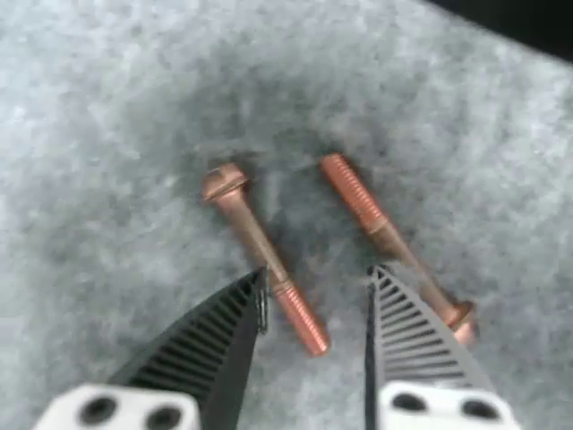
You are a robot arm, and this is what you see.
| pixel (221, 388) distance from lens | 0.087 metres. |
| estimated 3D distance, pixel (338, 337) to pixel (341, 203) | 0.048 metres. |
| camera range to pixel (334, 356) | 0.145 metres. |
